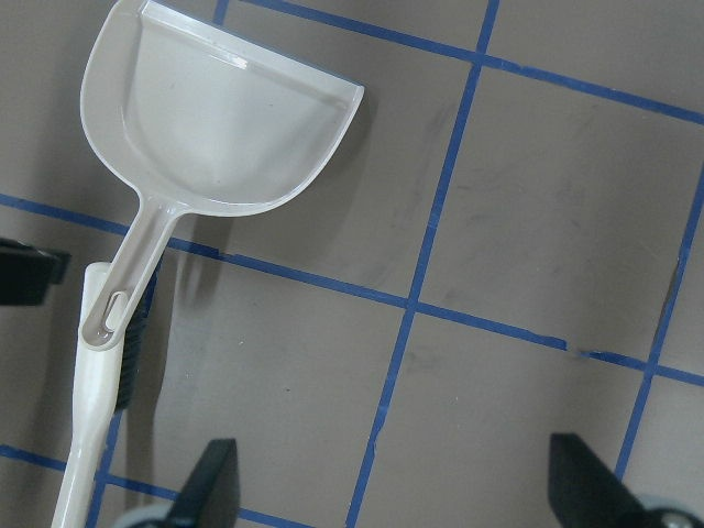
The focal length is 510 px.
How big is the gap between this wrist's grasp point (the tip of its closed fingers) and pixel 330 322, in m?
0.327

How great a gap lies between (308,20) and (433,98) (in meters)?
0.137

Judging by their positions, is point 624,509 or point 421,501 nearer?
point 624,509

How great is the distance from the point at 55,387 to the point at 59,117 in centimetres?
25.8

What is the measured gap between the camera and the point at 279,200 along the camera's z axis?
44.3 cm

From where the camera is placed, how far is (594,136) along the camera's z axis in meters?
0.475

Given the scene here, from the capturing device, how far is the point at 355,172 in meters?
0.477

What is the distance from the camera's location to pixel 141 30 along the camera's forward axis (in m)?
0.461

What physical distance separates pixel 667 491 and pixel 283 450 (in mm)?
375

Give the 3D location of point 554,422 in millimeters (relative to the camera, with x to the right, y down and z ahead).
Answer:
(189, 156, 489)

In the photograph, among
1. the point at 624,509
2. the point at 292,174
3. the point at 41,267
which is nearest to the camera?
the point at 624,509

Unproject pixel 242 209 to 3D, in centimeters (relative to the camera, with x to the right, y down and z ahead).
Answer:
(-9.8, -4.3, 42.8)

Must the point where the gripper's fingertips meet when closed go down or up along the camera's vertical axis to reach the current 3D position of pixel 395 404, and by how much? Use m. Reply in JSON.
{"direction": "down", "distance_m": 0.078}

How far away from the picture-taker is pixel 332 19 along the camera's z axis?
1.543ft

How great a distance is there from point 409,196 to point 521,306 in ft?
0.490

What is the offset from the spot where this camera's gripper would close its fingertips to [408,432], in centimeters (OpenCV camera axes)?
(3.7, 10.6, 32.9)

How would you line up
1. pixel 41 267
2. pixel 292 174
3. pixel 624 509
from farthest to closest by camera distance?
1. pixel 292 174
2. pixel 41 267
3. pixel 624 509

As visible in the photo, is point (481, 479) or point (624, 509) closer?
point (624, 509)

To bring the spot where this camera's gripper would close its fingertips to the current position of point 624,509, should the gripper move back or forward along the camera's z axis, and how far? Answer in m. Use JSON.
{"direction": "back", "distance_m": 0.050}

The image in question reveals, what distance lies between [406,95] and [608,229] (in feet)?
0.751

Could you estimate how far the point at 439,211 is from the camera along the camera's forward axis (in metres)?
0.479

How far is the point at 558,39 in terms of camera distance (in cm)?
47.1

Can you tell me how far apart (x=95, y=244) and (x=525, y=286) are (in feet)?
1.344

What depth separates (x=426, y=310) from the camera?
48.4 centimetres

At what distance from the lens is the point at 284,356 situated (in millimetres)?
486

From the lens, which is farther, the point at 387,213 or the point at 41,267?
the point at 387,213

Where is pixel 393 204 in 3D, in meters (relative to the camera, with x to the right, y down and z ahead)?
(0.033, -0.053, 0.479)
